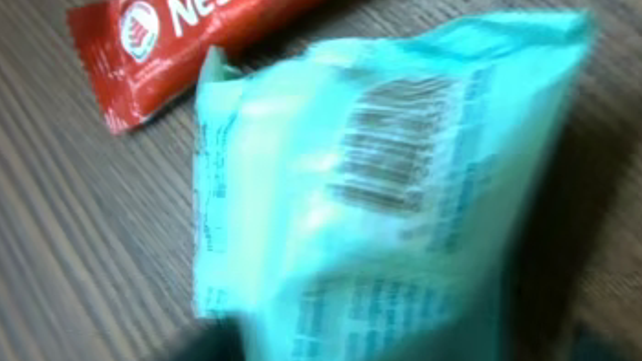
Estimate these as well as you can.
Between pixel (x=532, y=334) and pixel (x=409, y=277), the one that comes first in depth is pixel (x=409, y=277).
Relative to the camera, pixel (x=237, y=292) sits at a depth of 9 cm.
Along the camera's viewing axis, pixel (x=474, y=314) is 9 cm out.
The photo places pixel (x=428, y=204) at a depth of 8 cm.
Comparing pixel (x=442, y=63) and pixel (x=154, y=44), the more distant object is pixel (x=154, y=44).
